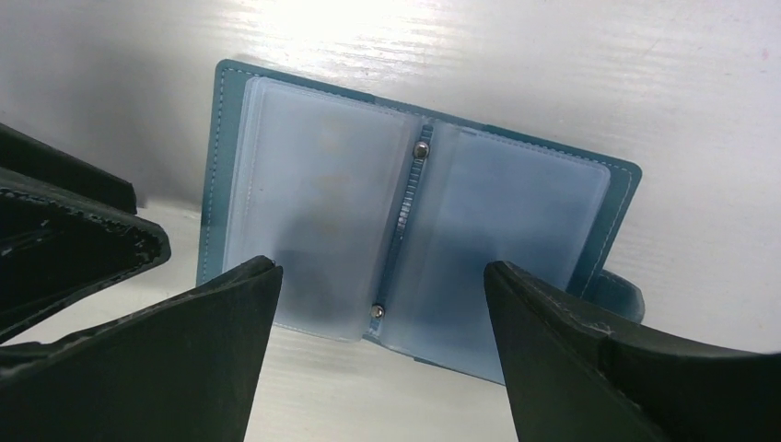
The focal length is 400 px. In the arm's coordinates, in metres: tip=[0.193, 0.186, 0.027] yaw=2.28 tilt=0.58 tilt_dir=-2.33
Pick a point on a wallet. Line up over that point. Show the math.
Wallet: at (386, 193)
Spot straight below the gripper: (383, 253)
Offset right in the picture ≈ 0.001 m
Offset up in the picture ≈ 0.026 m
Picture right, in the arm's axes = (cos(yaw), sin(yaw)) = (cos(2.28), sin(2.28)) = (-0.651, 0.759)
Picture up, in the arm's axes = (-sin(yaw), cos(yaw)) = (-0.759, -0.651)
Move = offset right * picture right + offset up * picture up = 0.001 * (-0.651, 0.759) + 0.026 * (-0.759, -0.651) = (-0.020, -0.016) m
Goal = tip + move = (0.193, 0.186) + (-0.020, -0.016) = (0.173, 0.170) m
Length of the move = sqrt((-0.020)^2 + (-0.016)^2) = 0.026 m
Lined up before moving (within 0.02 m)? 0.026 >= 0.02, so no
